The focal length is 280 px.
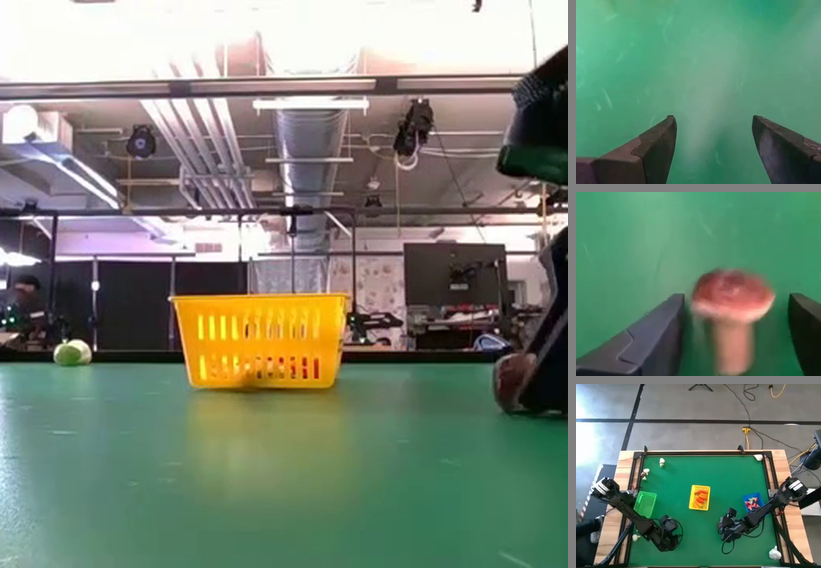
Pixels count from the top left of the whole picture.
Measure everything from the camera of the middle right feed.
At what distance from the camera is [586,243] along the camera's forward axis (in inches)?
4.98

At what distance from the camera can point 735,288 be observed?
0.344 feet

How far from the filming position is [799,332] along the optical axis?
0.318 feet

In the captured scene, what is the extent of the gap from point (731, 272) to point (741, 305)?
2.1 cm

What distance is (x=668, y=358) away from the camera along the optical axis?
82 millimetres

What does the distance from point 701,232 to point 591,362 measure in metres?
0.078

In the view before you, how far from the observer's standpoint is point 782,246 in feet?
0.398

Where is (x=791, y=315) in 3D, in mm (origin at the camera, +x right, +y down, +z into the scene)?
(35, 12, 106)

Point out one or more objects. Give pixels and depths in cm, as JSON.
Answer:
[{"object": "small mushroom", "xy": [731, 315], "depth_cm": 10.1}]

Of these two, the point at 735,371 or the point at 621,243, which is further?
the point at 621,243

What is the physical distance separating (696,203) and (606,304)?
0.059 m

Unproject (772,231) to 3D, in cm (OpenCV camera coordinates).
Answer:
(3.3, -2.3, 12.3)

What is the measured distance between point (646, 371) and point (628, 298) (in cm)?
5.9

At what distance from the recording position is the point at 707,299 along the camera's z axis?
0.106m

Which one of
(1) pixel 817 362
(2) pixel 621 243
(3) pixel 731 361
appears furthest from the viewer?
(2) pixel 621 243

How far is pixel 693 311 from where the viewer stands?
4.54 inches

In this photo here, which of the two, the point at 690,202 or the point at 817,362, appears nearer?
the point at 817,362

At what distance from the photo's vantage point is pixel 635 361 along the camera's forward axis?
0.062 meters
